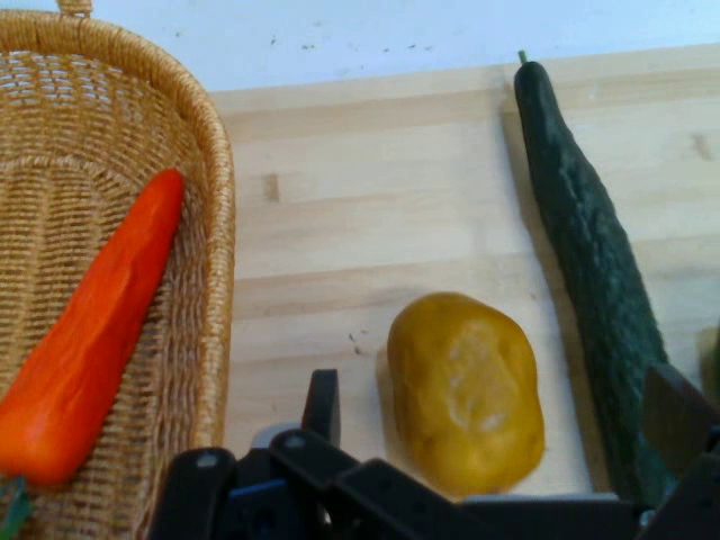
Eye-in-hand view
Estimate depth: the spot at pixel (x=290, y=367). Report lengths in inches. Approx. 13.3 inches.
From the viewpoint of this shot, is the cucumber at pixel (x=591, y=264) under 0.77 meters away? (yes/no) Yes.
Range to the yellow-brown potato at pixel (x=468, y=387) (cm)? Approx. 27.2 centimeters.
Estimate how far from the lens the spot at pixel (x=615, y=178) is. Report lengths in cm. Approx. 38.5 centimeters.
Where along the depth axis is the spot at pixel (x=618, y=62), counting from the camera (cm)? Approx. 43.1 centimeters.
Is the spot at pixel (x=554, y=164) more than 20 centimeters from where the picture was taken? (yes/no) Yes.
